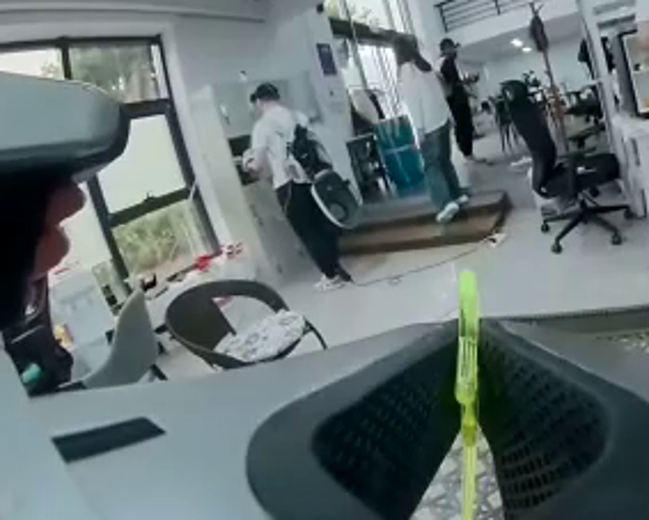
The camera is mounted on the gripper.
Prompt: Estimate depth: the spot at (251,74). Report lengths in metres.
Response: roughly 3.54 metres

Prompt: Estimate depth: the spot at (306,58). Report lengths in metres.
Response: roughly 4.02 metres

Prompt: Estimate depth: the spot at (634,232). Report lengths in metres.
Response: roughly 1.53 metres

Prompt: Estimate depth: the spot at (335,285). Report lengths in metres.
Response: roughly 2.89 metres

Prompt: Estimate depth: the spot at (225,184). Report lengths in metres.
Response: roughly 3.14 metres

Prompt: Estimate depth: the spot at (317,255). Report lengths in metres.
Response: roughly 2.88 metres

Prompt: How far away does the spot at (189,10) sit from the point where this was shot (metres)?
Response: roughly 2.90 metres

